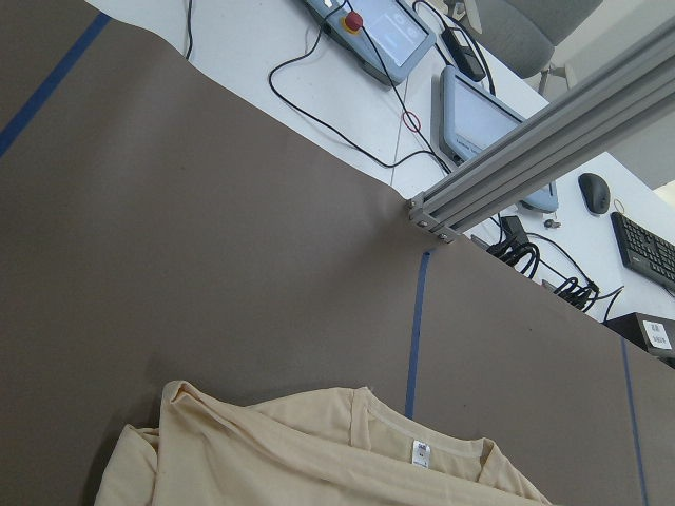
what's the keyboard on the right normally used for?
typing into a computer
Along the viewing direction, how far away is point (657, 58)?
37.0 cm
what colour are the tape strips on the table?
blue
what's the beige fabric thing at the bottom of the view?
It's a piece of clothing, looks like a shirt.
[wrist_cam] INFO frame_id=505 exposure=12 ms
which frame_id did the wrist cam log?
The logged frame_id is 505.
